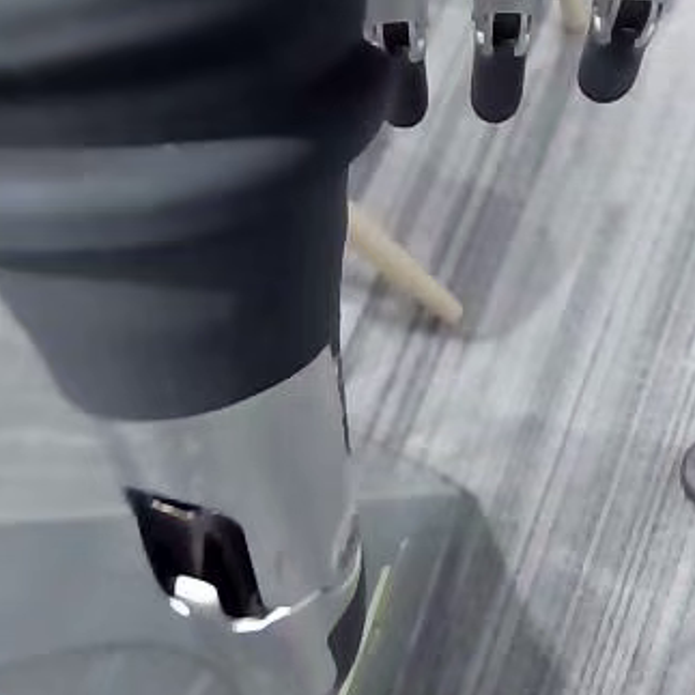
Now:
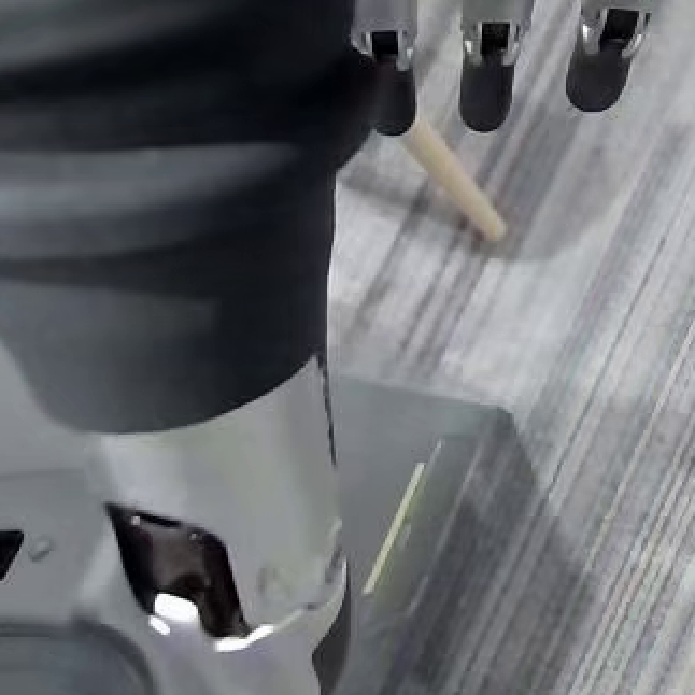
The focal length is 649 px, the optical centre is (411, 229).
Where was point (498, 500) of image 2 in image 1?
[467, 589]
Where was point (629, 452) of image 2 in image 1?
[590, 529]
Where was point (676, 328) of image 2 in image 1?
[627, 402]
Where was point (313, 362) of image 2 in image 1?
on the gripper
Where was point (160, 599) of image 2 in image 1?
on the gripper
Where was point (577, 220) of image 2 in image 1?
[528, 299]
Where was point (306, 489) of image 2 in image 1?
on the gripper
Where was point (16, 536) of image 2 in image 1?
out of view
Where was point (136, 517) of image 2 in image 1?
on the gripper
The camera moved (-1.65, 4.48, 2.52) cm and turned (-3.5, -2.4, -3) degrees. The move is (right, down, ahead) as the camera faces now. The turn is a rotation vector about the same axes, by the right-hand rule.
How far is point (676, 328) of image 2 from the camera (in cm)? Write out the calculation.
Same point in image 1: (627, 402)
Lens distortion: small
Without the rotation = (627, 402) rotated by (3.5, 2.4, 3) degrees = (646, 374)
Shift in y = 374 − 328 = 46 px
Pixels from centre = 374 − 229 = 145 px
Depth = (focal length × move down − pixels from centre × move ahead) ÷ shift = (649 × 4.48 − 145 × 2.52) ÷ 46 = (2907.52 − 365.4) ÷ 46 = 2542.12 ÷ 46 = 55.3 cm
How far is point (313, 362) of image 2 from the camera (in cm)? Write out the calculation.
Same point in image 1: it moves with the camera, so can't triangulate
Depth by eye ≈ 5.9 cm
